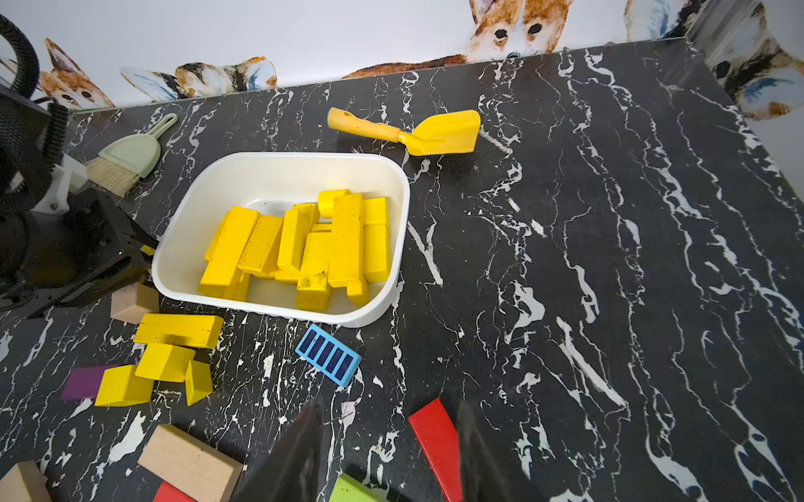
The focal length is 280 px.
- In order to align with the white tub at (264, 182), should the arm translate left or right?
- left
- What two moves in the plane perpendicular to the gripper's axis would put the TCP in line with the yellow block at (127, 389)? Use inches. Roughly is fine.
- left by 10 in and down by 5 in
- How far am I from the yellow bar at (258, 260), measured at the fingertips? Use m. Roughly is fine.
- 0.23 m
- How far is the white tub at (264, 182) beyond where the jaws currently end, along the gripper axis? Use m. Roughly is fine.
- 0.28 m
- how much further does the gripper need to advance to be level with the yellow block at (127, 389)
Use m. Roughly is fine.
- 0.12 m
